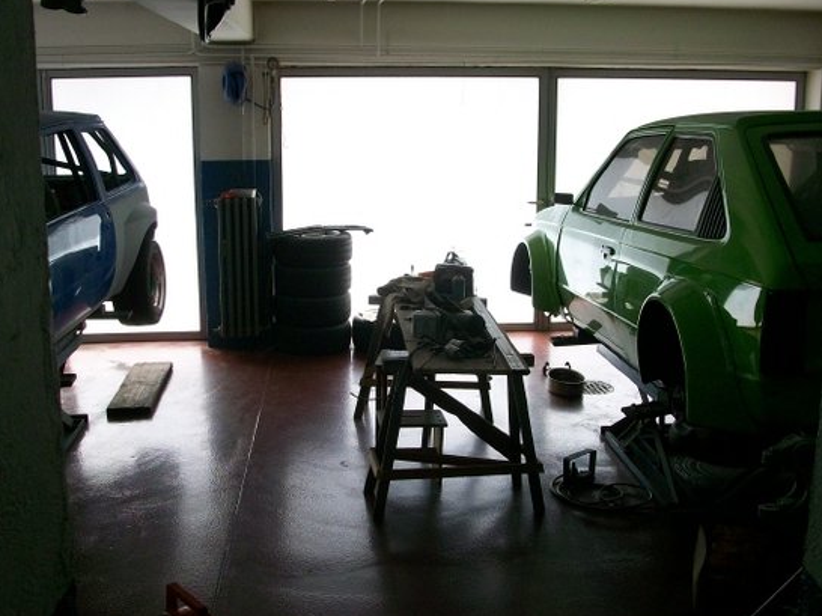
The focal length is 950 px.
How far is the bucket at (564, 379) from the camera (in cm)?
567.5
